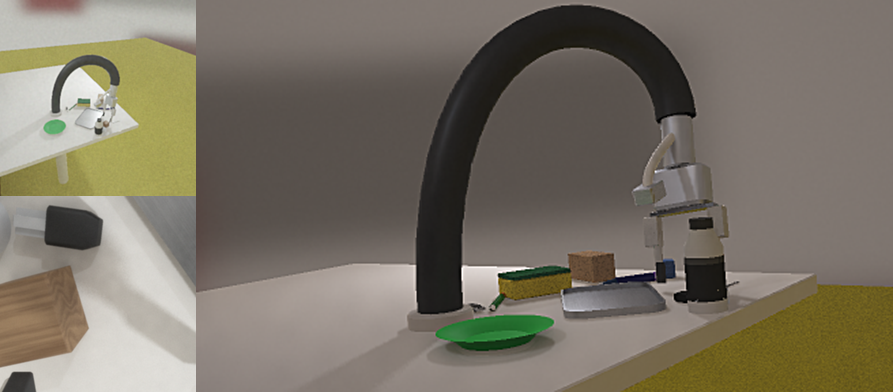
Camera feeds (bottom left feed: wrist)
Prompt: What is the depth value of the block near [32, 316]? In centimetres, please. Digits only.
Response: 11.7

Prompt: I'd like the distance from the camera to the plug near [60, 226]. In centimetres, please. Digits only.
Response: 12.6

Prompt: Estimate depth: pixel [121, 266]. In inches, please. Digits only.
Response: 5.5

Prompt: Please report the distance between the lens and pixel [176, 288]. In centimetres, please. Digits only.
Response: 13.5

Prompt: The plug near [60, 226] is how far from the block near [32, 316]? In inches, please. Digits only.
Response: 1.6

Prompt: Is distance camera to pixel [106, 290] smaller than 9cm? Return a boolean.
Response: false

